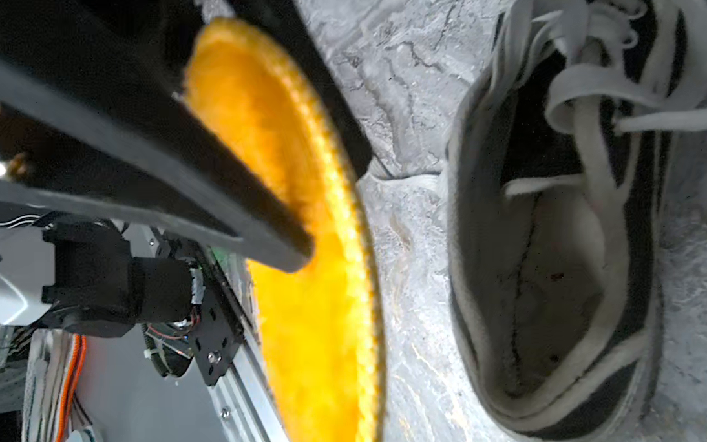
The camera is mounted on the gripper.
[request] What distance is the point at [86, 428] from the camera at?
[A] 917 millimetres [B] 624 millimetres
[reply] [B] 624 millimetres
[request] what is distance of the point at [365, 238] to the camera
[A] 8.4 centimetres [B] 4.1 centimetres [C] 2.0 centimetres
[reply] [A] 8.4 centimetres
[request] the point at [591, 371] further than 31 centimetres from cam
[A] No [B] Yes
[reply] [A] No
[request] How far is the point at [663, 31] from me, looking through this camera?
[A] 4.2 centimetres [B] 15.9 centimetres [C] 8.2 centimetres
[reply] [B] 15.9 centimetres
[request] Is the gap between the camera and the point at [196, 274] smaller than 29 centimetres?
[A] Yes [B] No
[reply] [B] No
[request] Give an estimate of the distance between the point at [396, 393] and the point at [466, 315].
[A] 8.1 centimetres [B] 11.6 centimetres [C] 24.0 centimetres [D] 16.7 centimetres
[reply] [B] 11.6 centimetres
